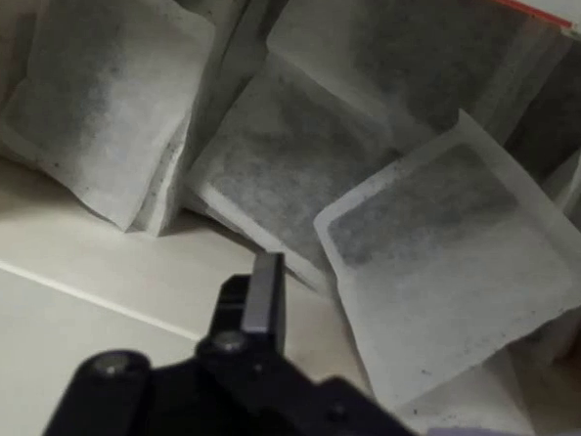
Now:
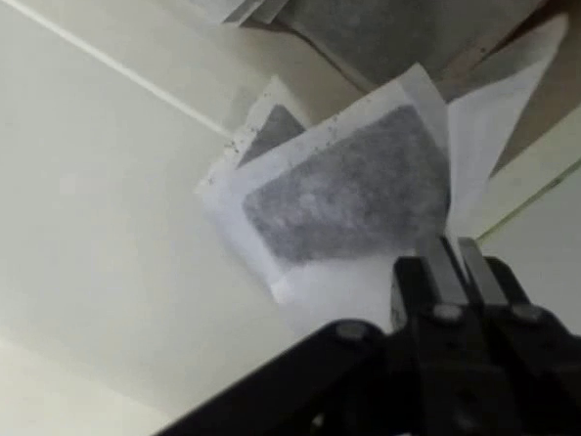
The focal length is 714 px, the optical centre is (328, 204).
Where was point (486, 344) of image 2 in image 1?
on the gripper
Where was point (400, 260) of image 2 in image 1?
moved
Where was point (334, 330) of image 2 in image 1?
on the gripper
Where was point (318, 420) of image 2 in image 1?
on the gripper
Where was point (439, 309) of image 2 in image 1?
on the gripper
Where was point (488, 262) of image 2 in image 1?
on the gripper
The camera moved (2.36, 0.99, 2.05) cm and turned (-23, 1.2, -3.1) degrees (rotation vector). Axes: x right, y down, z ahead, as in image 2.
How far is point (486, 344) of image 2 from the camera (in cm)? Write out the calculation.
In image 1: it moves with the camera, so can't triangulate
Estimated depth ≈ 12.0 cm
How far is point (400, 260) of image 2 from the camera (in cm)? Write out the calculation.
In image 1: it moved, so can't triangulate
Estimated depth ≈ 16.6 cm
